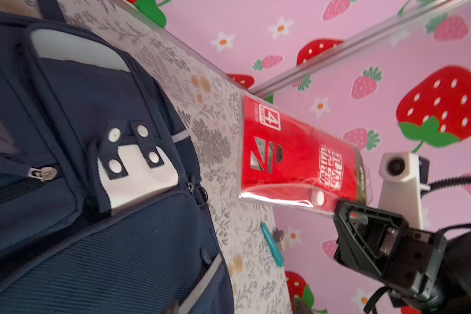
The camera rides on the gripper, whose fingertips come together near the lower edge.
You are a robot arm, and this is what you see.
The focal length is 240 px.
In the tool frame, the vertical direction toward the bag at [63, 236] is down.
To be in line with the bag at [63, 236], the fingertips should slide 13.5cm left.
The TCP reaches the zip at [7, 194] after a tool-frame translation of 16.5cm left, 0.1cm up and 8.8cm forward.
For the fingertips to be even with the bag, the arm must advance 8.6cm.
